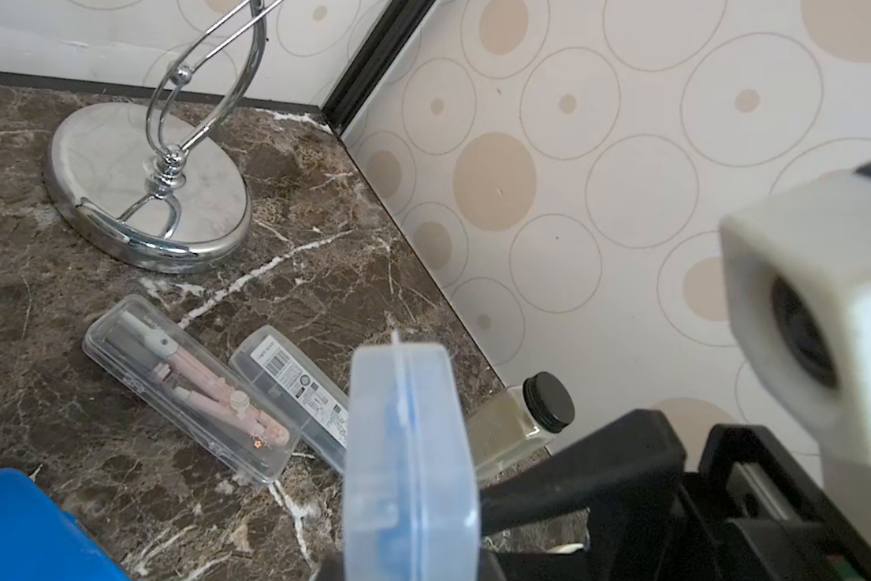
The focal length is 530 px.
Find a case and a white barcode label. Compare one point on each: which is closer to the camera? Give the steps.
Case: pixel (139, 346), depth ≈ 31.6 cm
White barcode label: pixel (270, 355), depth ≈ 36.8 cm
Depths: 31.6 < 36.8
Answer: case
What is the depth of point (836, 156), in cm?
43.2
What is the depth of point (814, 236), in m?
0.07
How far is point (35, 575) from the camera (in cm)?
22.7
